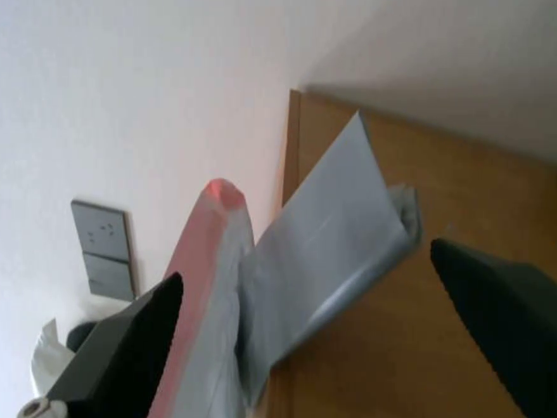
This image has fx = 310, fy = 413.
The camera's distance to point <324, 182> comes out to 0.161 m.
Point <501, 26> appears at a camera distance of 0.333 m.
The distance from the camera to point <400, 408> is 0.168 m.
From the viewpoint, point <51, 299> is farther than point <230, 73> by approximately 0.257 m.
